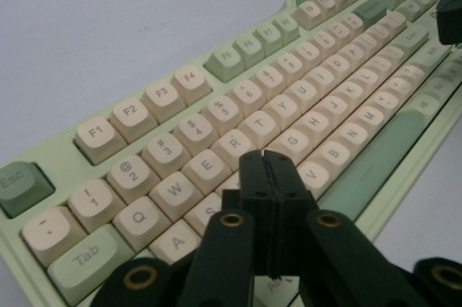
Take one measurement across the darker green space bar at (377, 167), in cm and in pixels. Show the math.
Actual size ≈ 1.7 cm
Opposite edges: (360, 152), (387, 176)
Size in pixels = √((387 − 360)² + (176 − 152)²) = 36 px
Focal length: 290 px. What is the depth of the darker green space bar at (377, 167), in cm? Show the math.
Depth = focal length × actual size / size in pixels = 290 × 1.7 / 36 = 13.7 cm
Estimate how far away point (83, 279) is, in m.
0.102
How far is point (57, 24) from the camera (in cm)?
23.7
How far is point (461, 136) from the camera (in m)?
0.195
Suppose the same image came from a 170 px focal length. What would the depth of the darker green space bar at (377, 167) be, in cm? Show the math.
Depth = focal length × actual size / size in pixels = 170 × 1.7 / 36 = 8.0 cm
